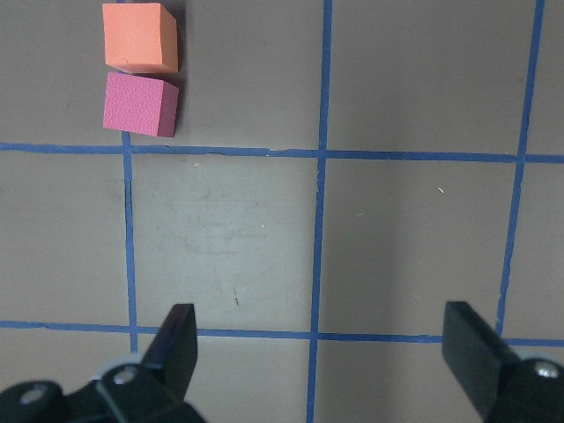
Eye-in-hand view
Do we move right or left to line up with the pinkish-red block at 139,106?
Left
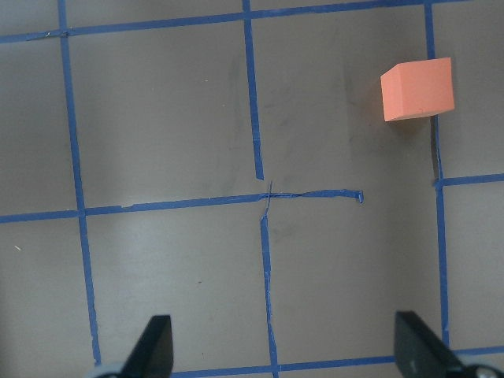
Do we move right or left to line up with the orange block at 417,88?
Right
